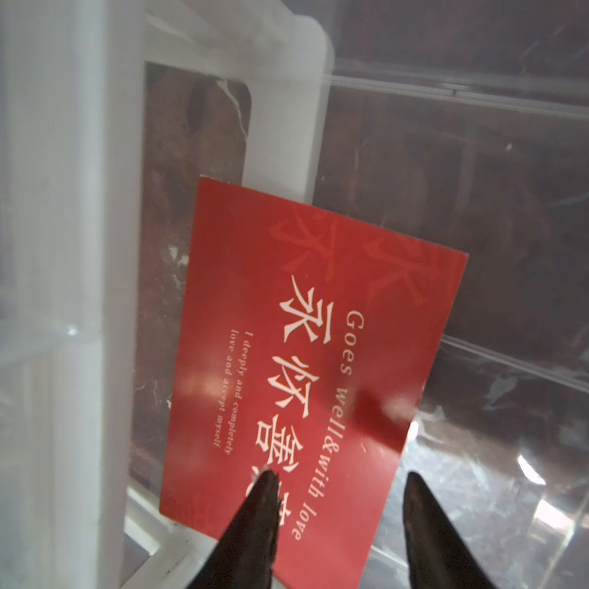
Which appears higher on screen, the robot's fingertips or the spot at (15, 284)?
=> the spot at (15, 284)
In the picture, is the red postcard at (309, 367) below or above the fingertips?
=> above
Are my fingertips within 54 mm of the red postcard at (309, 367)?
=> yes
